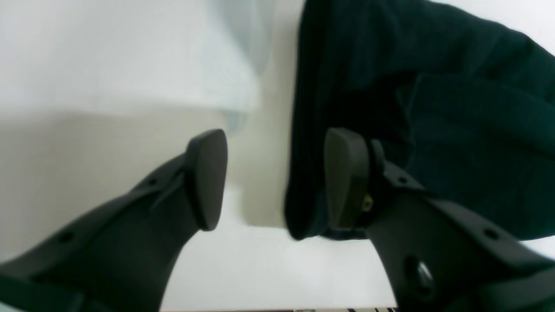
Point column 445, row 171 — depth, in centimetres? 15.6
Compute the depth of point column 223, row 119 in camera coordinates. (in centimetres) 13.2
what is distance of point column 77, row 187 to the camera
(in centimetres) 11.9
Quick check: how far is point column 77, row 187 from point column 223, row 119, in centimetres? 8.2
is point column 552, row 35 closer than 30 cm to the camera yes
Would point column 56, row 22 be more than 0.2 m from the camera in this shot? no
